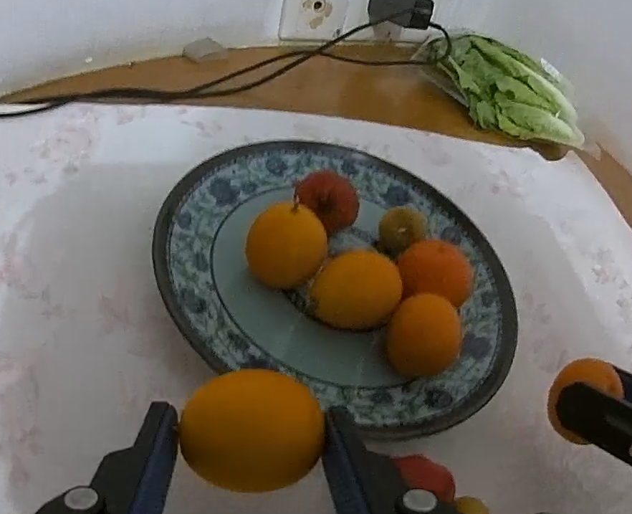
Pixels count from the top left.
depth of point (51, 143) Depth: 23.1 cm.
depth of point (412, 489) Depth: 7.8 cm.
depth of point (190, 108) Depth: 29.9 cm.
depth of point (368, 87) Depth: 40.0 cm.
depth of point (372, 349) Depth: 17.9 cm.
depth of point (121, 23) Depth: 31.1 cm.
